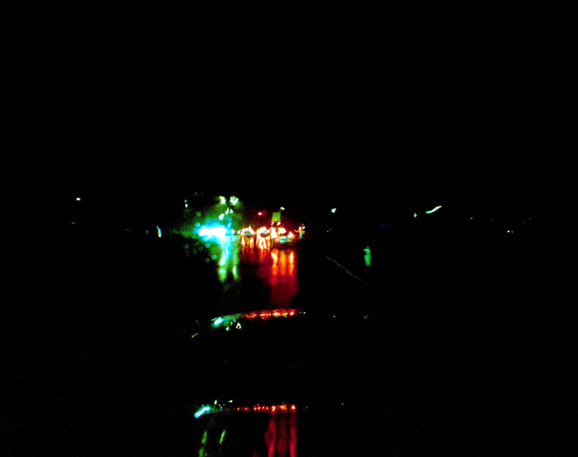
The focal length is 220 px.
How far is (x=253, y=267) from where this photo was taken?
847 cm

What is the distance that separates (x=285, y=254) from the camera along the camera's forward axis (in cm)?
1663

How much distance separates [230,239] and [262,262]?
177 ft

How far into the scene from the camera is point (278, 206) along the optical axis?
67.8 m

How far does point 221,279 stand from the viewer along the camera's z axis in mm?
6464

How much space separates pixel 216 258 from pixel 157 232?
5929cm

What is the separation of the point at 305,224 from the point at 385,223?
5708 centimetres

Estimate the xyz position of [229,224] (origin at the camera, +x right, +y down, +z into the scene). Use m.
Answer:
(-18.04, -0.70, 61.05)

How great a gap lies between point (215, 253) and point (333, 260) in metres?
7.53

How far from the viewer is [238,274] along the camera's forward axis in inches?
277

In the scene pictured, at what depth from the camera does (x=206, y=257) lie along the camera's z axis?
11.3 metres

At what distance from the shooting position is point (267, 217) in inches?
2663

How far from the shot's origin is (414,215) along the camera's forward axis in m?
9.85

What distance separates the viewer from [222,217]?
60196mm

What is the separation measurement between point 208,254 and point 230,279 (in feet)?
22.7

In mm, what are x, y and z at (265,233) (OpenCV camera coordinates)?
(-5373, 1135, 41681)

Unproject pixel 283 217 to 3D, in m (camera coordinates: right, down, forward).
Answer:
(-3.04, -2.87, 68.14)
